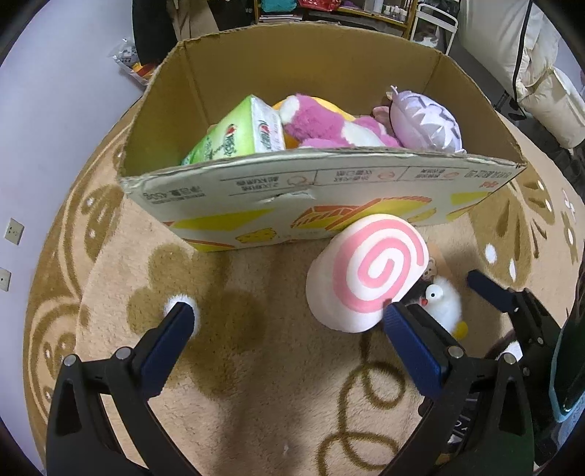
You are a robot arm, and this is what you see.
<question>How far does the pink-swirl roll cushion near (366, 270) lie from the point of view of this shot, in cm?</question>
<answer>Around 12 centimetres.</answer>
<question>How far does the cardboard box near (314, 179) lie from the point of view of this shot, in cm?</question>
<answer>Around 9 centimetres.</answer>
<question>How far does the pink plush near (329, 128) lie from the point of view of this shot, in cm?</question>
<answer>Around 12 centimetres.</answer>
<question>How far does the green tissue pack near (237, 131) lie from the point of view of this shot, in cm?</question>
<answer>Around 10 centimetres.</answer>
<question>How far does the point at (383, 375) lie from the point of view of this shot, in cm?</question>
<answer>Around 14 centimetres.</answer>
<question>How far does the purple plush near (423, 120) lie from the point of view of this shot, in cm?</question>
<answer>Around 11 centimetres.</answer>
